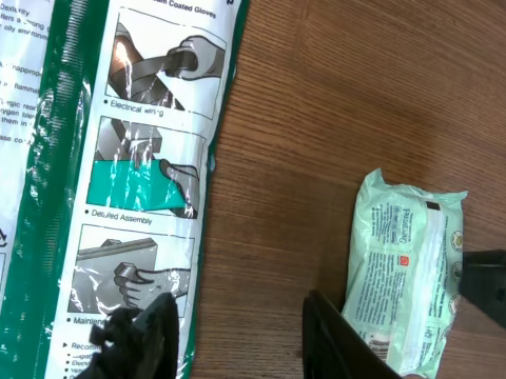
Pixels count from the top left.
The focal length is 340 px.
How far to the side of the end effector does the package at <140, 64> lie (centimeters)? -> left: 4.4 centimeters
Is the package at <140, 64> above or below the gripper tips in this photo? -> above
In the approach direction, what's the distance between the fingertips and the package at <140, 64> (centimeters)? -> 8.7 centimeters
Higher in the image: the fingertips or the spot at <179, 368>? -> the fingertips
